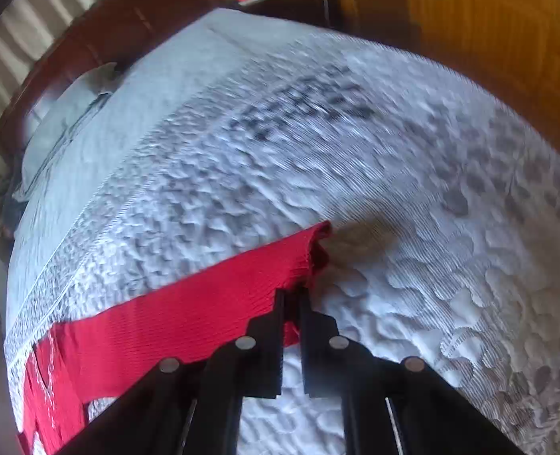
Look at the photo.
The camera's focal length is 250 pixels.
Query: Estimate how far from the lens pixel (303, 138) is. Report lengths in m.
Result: 0.204m
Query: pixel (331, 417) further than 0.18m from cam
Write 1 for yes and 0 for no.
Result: 0
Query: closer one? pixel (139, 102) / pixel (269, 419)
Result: pixel (269, 419)
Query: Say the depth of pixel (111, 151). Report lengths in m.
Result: 0.447m
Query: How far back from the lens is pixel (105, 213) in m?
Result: 0.325m
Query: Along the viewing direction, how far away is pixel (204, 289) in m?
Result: 0.157m
